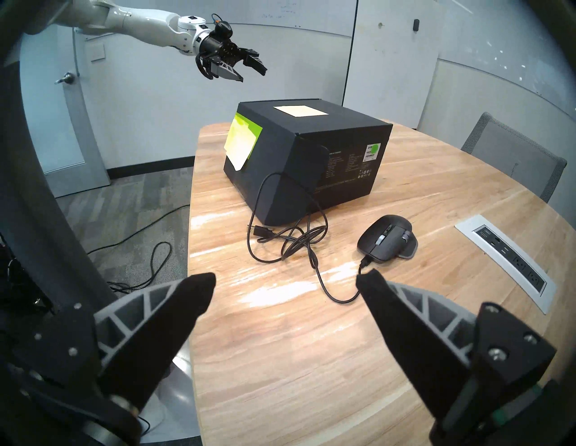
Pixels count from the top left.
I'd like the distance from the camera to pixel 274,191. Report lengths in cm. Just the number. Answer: 33.3
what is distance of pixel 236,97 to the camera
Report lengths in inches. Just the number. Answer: 76.0
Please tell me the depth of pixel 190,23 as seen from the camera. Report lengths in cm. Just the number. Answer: 49.1
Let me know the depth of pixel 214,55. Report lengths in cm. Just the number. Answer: 49.2
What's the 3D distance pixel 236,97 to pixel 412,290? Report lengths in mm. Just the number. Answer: 2222
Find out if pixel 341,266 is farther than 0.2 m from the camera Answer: Yes.
